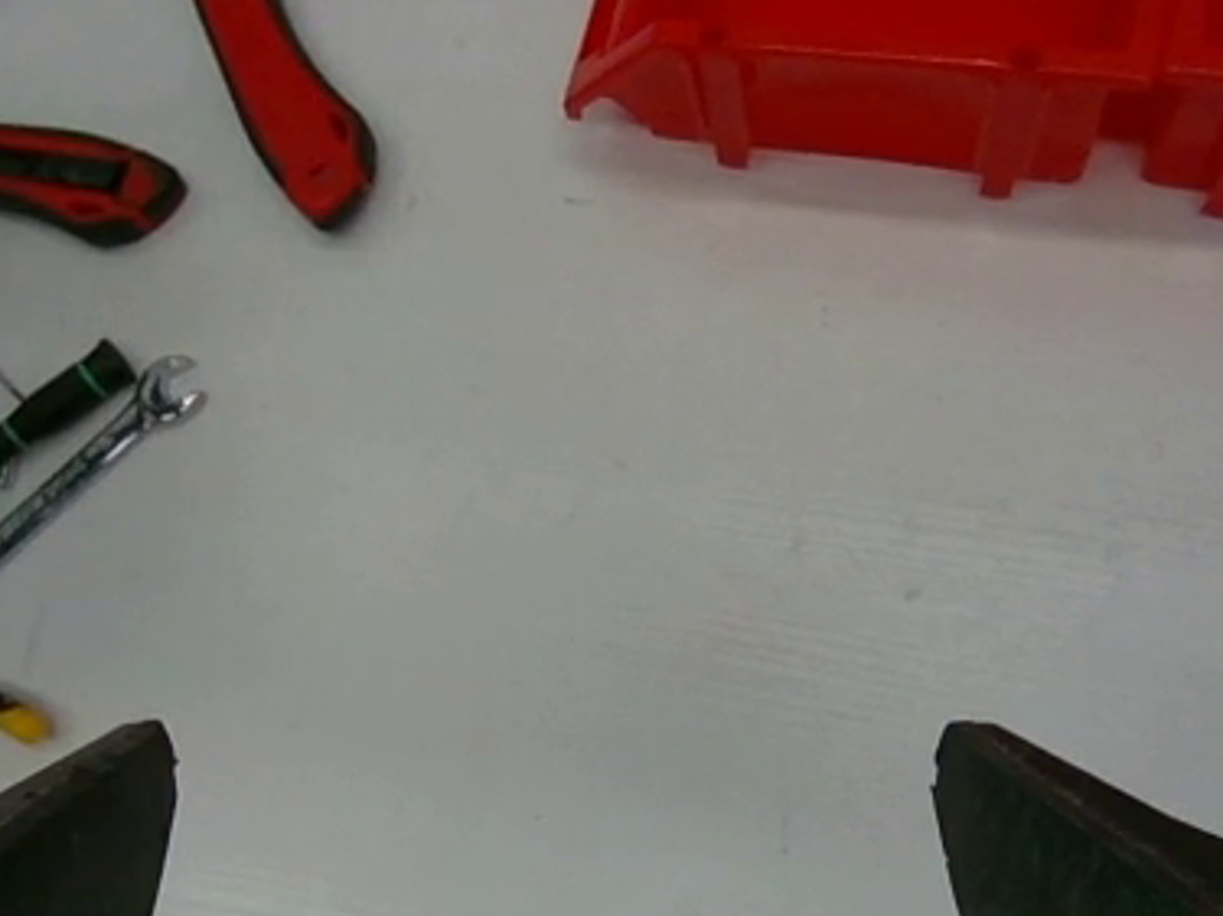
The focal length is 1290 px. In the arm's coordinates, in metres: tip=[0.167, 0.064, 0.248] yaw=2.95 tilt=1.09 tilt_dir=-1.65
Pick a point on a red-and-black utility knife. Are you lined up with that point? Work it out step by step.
Red-and-black utility knife: pixel (311, 138)
Going straight down, the gripper lands at: (740, 823)
Gap right in the picture ~ -0.142 m
Gap up in the picture ~ 0.241 m
Picture right, in the arm's axes = (cos(yaw), sin(yaw)) = (cos(2.95), sin(2.95)) = (-0.982, 0.190)
Picture up, in the arm's axes = (-sin(yaw), cos(yaw)) = (-0.190, -0.982)
Move = gap right * picture right + gap up * picture up = -0.142 * (-0.982, 0.190) + 0.241 * (-0.190, -0.982) = (0.094, -0.264) m
Target = tip + move = (0.167, 0.064) + (0.094, -0.264) = (0.261, -0.200) m
Distance to move = sqrt(0.094**2 + (-0.264)**2) = 0.280 m
Lined up (within 0.02 m)? 0.280 >= 0.02, so no
